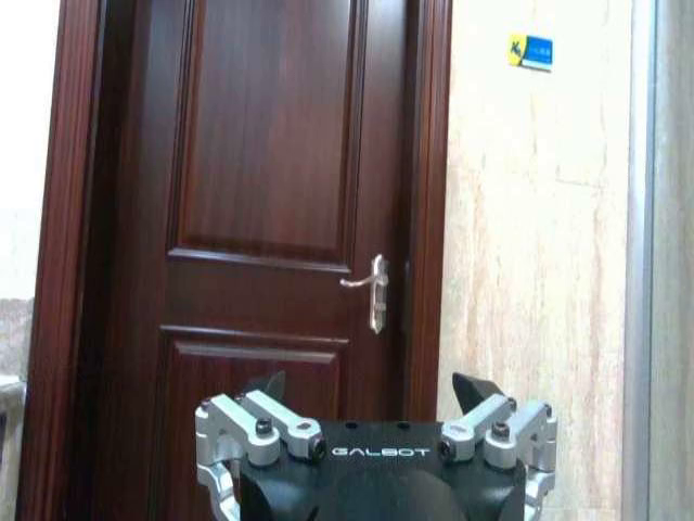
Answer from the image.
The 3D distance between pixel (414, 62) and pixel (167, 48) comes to 59.7 cm.
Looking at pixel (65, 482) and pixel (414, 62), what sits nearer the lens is pixel (65, 482).
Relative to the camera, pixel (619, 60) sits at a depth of 91.7 cm.
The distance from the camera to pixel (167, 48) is 81.8 cm.
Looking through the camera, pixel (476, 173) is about 83.4 cm away.
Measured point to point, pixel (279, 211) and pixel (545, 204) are 65.9 cm apart.
